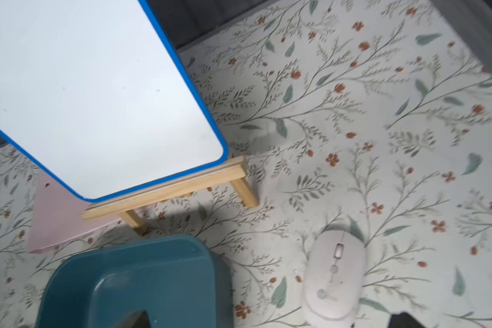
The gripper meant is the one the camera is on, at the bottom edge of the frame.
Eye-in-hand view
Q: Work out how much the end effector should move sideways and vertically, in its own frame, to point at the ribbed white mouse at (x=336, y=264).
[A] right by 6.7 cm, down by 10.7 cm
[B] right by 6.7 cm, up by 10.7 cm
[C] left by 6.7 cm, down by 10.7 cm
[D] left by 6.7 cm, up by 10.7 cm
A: A
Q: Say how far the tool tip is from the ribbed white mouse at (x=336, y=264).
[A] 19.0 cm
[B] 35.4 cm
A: A
